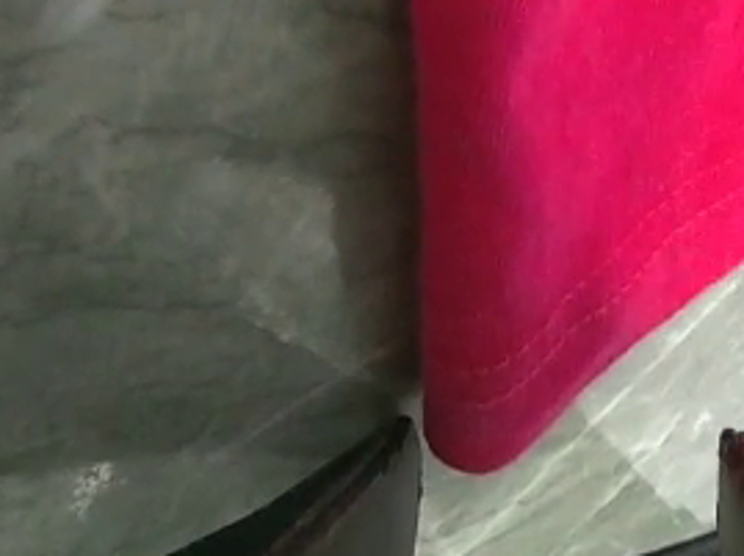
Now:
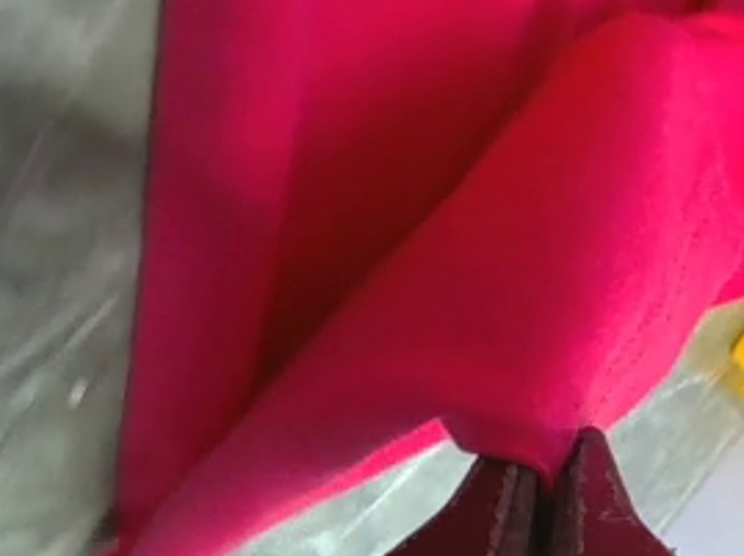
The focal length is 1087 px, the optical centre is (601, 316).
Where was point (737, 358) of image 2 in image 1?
out of view
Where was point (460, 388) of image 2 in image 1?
moved
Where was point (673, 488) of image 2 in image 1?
out of view
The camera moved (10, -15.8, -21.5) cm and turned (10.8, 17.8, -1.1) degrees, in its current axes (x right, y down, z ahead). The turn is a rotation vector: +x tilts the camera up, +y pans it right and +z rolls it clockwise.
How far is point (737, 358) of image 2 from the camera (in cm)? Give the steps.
Same point in image 1: out of view, so can't triangulate
Depth by eye ~ 56.1 cm
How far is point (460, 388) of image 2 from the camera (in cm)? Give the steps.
Same point in image 1: it moved, so can't triangulate
Depth by eye ~ 15.2 cm
